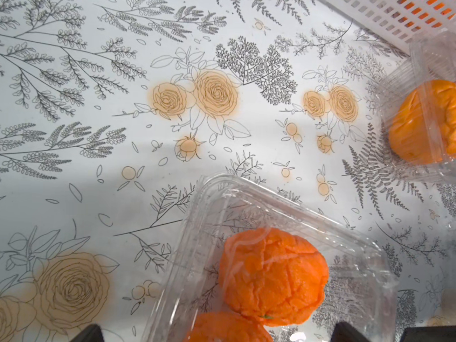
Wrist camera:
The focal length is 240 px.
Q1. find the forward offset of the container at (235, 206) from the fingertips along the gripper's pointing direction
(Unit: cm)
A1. 10.4

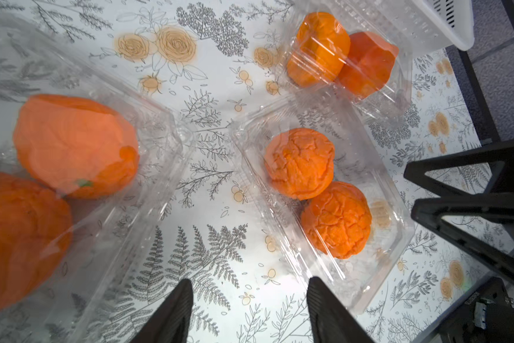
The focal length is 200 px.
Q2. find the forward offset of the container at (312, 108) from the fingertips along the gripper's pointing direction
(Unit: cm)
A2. 21.1

